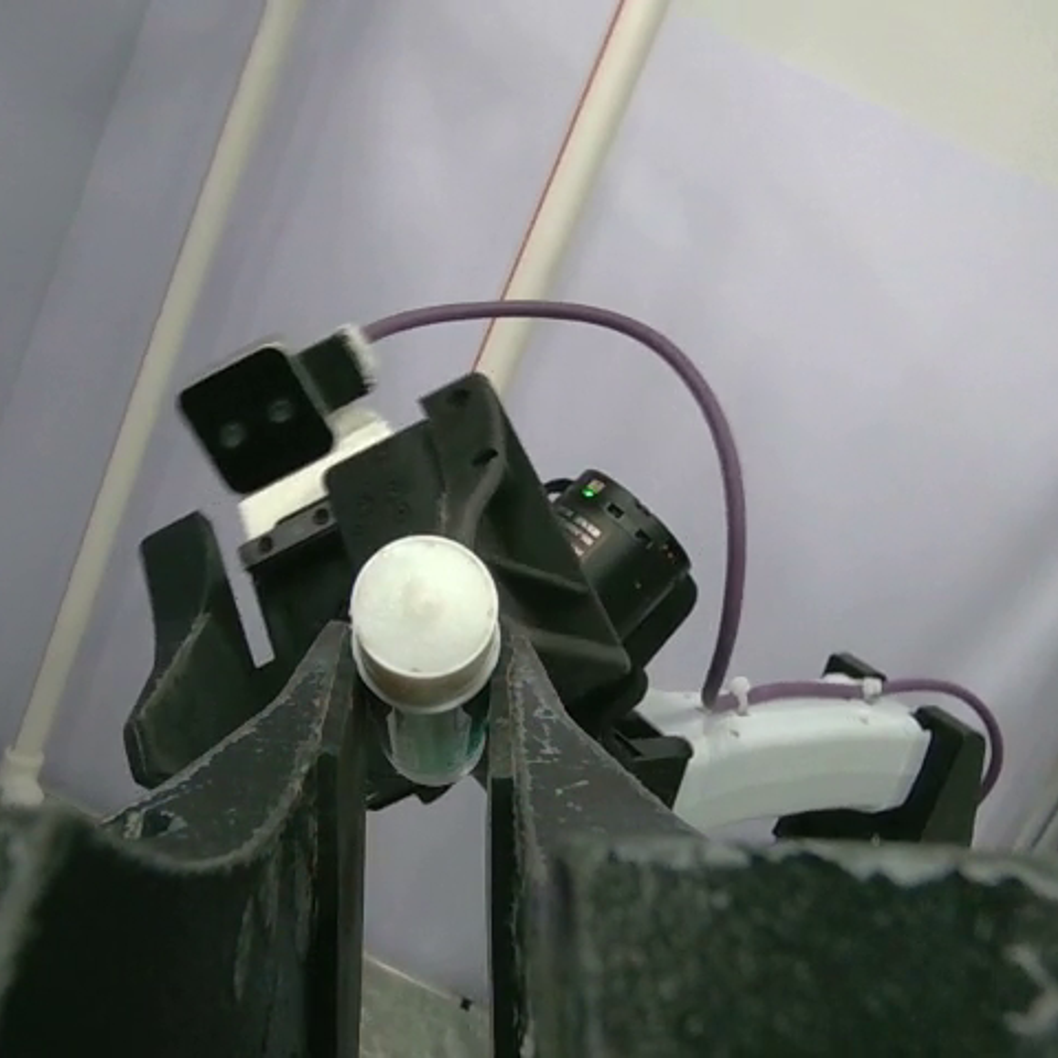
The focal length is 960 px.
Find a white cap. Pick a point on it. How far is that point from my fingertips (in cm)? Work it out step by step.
Where the fingertips would meet: at (441, 647), depth: about 14.9 cm
White cap: at (426, 629), depth: about 11.1 cm
Forward = object depth - fingertip depth = 11.1 - 14.9 = -3.8 cm
Right of the fingertips: about 0.0 cm
Down from the fingertips: about -0.7 cm
Distance = sqrt(forward^2 + right^2 + down^2) = sqrt((-3.8)^2 + 0.0^2 + (-0.7)^2) = 3.9 cm
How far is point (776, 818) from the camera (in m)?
0.51
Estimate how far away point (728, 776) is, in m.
0.44
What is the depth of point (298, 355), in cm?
31.3
